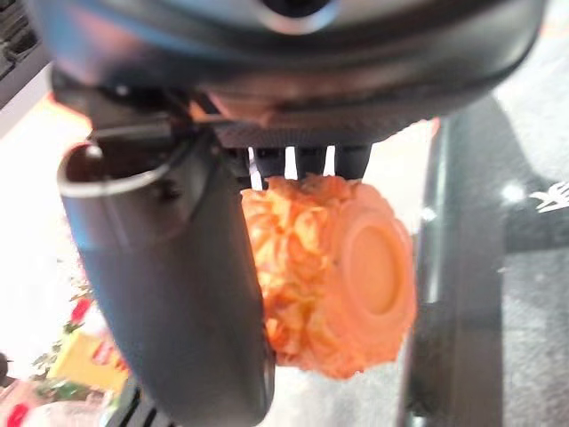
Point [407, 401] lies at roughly 6.0 inches from the camera.
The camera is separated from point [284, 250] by 3.3 inches.
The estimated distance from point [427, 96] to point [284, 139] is 1.4 inches.
